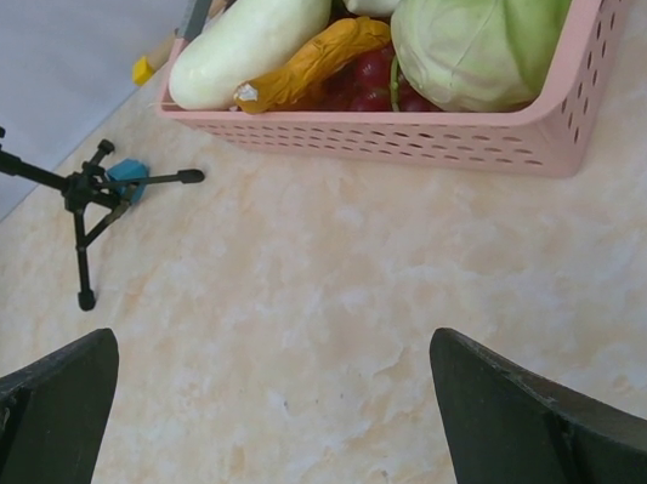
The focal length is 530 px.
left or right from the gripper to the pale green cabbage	right
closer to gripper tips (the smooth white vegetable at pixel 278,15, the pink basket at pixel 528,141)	the pink basket
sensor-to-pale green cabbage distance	22.5 cm
